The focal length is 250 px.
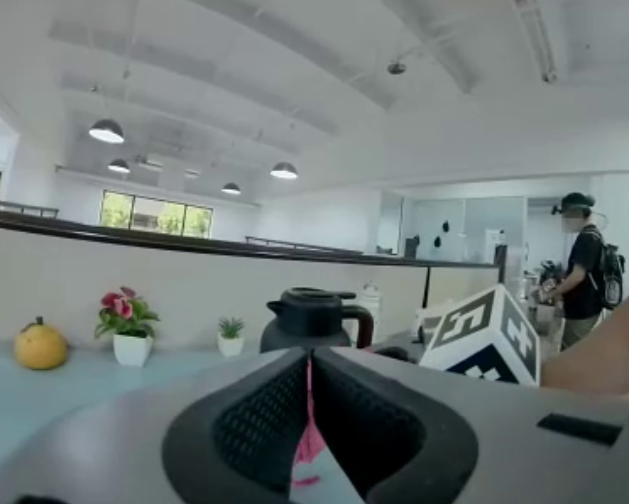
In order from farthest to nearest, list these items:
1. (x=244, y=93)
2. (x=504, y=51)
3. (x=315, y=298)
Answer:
(x=244, y=93) → (x=504, y=51) → (x=315, y=298)

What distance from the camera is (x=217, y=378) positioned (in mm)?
82

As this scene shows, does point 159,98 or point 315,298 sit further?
point 159,98

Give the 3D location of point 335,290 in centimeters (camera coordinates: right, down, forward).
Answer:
(7.0, 12.6, 84.3)

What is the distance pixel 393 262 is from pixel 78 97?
5.81m

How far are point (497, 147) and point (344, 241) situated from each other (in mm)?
3112

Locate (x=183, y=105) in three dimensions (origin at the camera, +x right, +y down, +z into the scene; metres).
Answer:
(-2.482, -2.734, 4.014)

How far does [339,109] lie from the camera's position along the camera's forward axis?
166.38 inches

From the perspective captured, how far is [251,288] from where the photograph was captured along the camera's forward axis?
653 mm

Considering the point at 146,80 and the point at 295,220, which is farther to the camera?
the point at 295,220

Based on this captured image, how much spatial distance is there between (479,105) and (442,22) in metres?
1.52

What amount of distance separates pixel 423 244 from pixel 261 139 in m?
4.18

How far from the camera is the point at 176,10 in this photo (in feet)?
6.77

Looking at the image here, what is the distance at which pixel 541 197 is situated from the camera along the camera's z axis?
373.3 cm

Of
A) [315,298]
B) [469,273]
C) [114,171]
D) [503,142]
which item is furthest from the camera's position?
[114,171]

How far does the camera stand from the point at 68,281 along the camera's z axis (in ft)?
1.29

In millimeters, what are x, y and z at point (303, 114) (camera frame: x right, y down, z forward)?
(-196, -2611, 4416)

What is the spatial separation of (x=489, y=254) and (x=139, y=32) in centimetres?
675.5

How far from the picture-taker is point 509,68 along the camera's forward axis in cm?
234.3

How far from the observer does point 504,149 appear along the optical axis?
288.4 cm

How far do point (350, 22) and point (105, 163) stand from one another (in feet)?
17.93

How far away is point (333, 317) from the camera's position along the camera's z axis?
359 millimetres

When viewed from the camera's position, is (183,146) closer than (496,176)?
No
